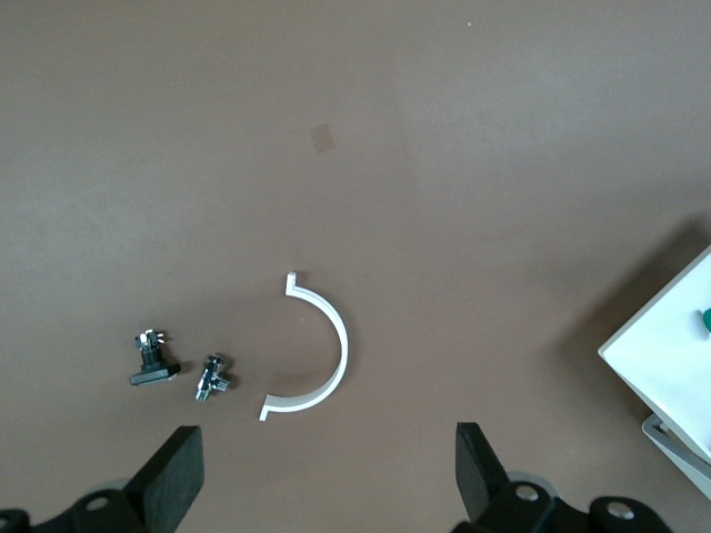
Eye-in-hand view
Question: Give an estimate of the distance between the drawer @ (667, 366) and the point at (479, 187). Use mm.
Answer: 302

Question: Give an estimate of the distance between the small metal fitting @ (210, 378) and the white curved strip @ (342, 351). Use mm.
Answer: 173

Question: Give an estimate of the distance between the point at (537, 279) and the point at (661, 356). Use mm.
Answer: 161

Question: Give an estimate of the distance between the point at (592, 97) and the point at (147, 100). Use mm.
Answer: 532

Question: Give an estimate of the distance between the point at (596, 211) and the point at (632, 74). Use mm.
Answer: 165

